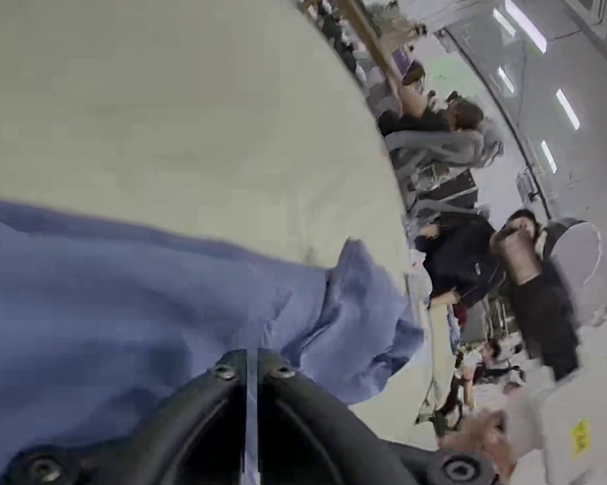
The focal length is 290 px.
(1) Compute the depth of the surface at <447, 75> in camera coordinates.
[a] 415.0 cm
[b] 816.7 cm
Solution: a
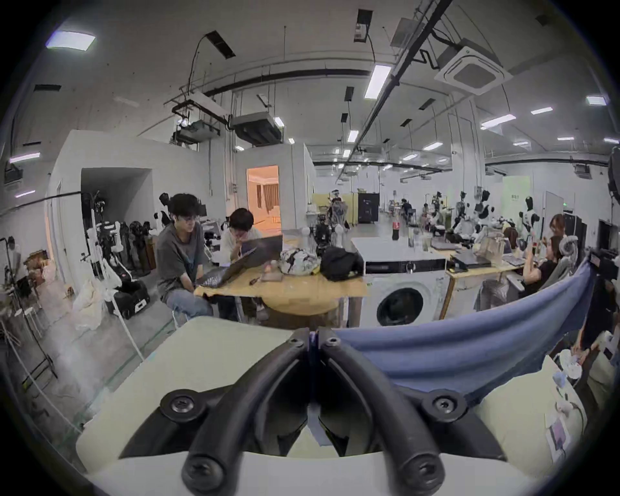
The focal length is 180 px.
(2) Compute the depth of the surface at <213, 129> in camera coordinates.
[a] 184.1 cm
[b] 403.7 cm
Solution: b
